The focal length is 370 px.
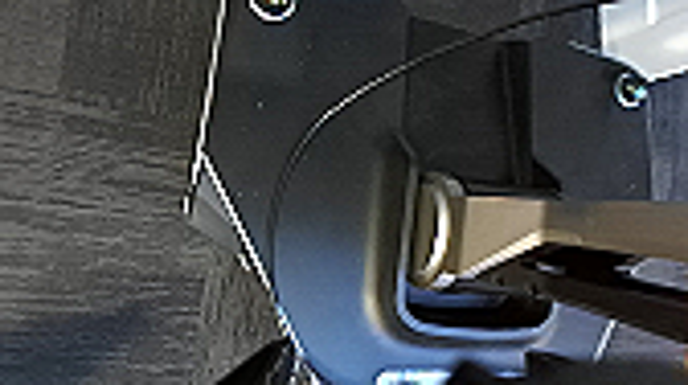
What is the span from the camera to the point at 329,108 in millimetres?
427

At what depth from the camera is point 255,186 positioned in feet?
1.286

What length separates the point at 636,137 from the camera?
55.9 cm

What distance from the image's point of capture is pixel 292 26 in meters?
0.426

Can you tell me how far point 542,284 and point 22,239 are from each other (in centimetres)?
72.6

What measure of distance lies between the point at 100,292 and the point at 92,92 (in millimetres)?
336

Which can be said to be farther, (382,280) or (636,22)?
(636,22)

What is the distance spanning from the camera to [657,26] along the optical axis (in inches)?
28.35

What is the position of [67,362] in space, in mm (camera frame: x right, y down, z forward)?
(-438, 258, 588)

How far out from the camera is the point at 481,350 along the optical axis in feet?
1.423

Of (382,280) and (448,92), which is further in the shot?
(448,92)

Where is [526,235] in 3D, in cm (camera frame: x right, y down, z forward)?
(14.2, 2.5, 27.8)

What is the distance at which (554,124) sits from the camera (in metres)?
0.517

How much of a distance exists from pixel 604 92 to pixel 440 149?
0.288 meters

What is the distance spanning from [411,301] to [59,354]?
0.570 metres

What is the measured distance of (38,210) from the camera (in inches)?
23.15

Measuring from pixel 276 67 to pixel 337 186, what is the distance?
0.497 feet

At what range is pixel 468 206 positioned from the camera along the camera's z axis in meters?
0.330

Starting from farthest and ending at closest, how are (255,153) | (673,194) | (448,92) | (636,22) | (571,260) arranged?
1. (673,194)
2. (636,22)
3. (448,92)
4. (255,153)
5. (571,260)

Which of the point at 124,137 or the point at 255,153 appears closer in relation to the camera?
the point at 255,153

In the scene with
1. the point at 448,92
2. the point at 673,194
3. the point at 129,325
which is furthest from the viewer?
the point at 673,194

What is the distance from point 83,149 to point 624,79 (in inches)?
34.03

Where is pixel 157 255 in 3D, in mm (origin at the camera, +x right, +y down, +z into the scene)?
(-313, 92, 632)
